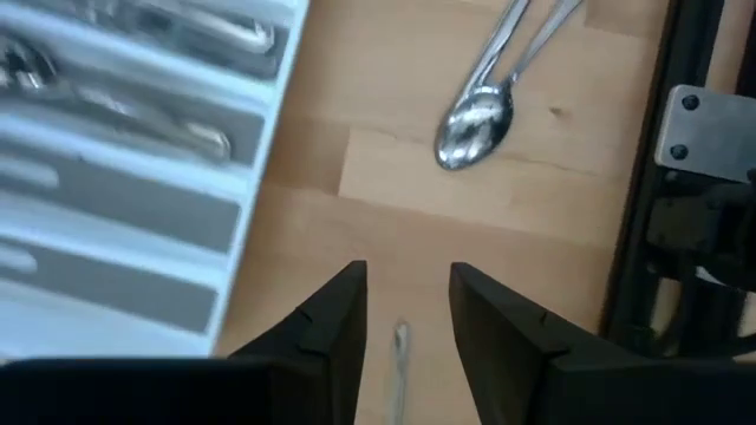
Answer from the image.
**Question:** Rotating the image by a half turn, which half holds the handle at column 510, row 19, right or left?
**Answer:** Left

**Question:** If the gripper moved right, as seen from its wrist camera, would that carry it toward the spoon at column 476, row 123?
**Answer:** Yes

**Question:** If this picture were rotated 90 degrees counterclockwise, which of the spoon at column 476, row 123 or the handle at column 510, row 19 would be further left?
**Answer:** The handle

